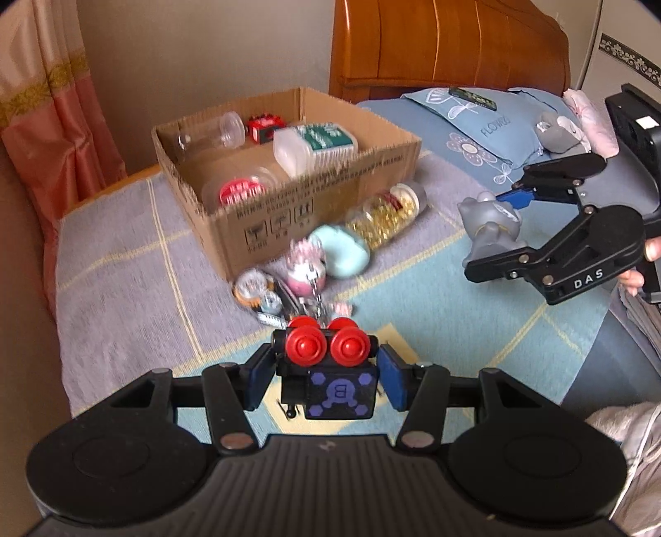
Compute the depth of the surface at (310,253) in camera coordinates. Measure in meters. 0.233
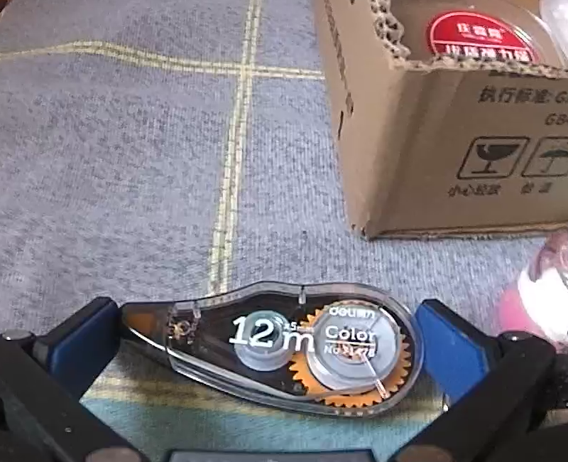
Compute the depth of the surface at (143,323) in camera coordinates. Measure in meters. 0.137
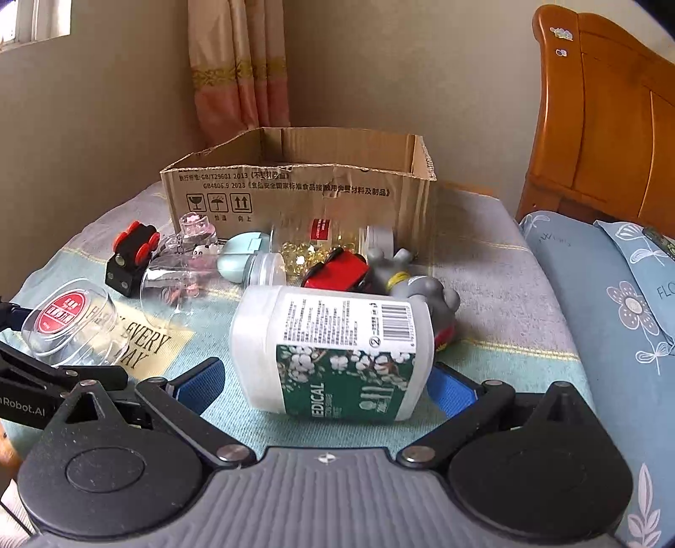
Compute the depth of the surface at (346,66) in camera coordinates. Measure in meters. 0.777
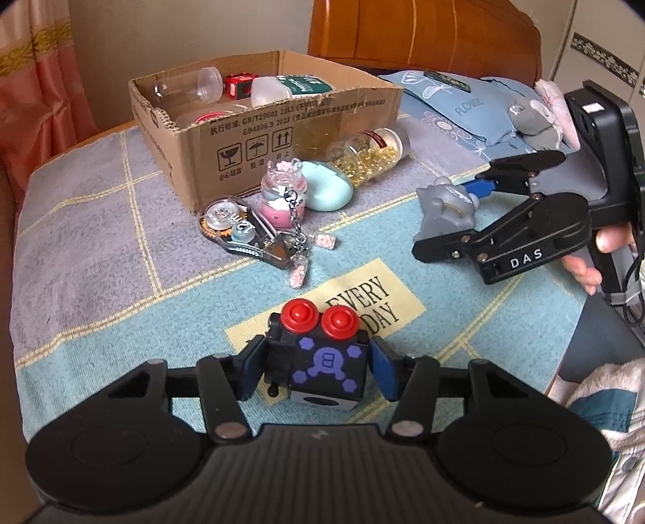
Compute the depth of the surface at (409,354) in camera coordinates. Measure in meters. 0.171
